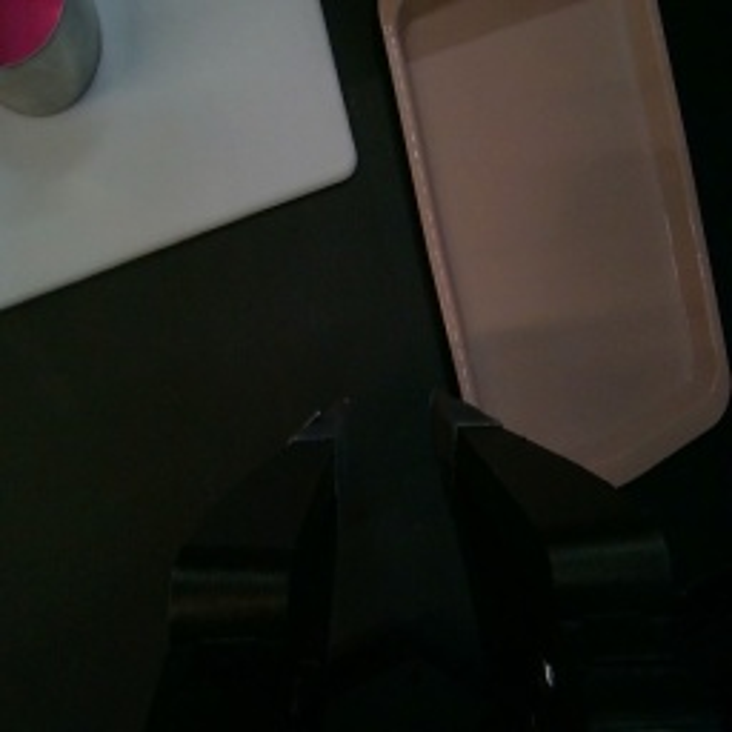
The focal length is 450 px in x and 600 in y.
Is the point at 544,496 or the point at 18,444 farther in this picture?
the point at 18,444

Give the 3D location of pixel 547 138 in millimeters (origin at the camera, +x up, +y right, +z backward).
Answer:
(86, 92, -226)

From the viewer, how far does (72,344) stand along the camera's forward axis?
194 mm

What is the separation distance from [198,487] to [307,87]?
5.77 inches

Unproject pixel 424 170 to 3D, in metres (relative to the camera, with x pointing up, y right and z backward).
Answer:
(0.066, 0.027, -0.202)

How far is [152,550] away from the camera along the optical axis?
0.200m

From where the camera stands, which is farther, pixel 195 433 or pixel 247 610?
pixel 195 433

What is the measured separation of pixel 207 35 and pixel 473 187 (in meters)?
0.134

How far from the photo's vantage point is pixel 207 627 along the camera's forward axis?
2.75 inches

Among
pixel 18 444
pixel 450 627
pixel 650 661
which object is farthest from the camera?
pixel 450 627

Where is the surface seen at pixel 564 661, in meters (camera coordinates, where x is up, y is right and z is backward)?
(-0.034, 0.030, -0.068)

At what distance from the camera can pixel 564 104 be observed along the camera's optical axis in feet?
0.745

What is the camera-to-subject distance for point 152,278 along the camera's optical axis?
199mm

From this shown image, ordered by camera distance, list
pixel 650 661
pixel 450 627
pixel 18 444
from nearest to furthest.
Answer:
pixel 650 661 < pixel 18 444 < pixel 450 627

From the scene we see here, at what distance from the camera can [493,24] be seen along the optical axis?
22.1cm

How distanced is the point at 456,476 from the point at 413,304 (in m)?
0.105

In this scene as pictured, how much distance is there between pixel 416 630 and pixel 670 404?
0.521ft

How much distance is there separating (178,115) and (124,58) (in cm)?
2.9

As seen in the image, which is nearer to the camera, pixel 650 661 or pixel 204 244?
pixel 650 661

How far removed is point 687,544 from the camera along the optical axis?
23.9 cm

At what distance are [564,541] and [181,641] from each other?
0.205 ft

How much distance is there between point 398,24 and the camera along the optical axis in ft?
0.667

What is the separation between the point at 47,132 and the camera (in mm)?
190
